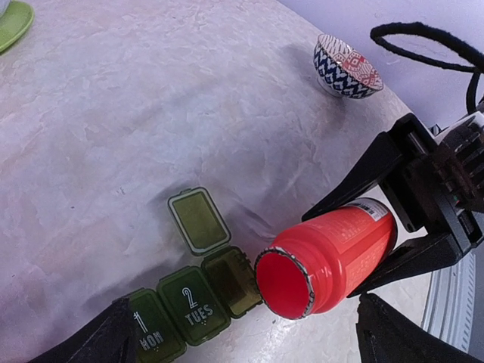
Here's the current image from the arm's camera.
Tell me: right or left, which direction moves the gripper toward the red-and-white patterned bowl near (346, 75)? right
Quick check: is the gripper on the right side of the bottle? no
In the displayed image, does the bottle lie down or up relative to the red-and-white patterned bowl near (346, 75)? down
